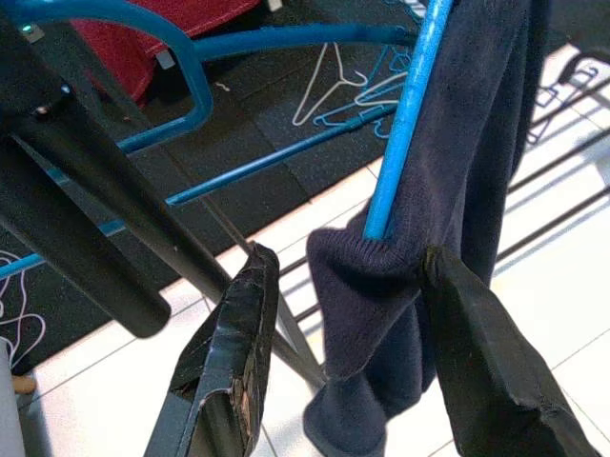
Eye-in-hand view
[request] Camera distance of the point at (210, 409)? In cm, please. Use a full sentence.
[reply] Along the camera's viewing axis, the point at (210, 409) is 6.1 centimetres out.
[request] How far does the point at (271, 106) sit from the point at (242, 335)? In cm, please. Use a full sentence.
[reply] The straight-line distance between the point at (242, 335) and the point at (271, 106) is 110.6 centimetres.
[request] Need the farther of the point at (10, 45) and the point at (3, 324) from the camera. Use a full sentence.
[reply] Of the point at (10, 45) and the point at (3, 324), the camera is farther from the point at (3, 324).
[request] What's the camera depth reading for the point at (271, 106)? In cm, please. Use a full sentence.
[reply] The point at (271, 106) sits 110.8 centimetres from the camera.
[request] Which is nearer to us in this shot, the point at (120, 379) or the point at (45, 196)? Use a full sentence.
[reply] Measured from the camera, the closer of the point at (120, 379) and the point at (45, 196) is the point at (45, 196).
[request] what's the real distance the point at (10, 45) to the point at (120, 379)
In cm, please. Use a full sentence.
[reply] Measured in 3D, the distance from the point at (10, 45) to the point at (120, 379) is 95.1 centimetres.
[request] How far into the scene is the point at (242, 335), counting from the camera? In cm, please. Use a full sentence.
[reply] The depth of the point at (242, 335) is 7.1 centimetres.
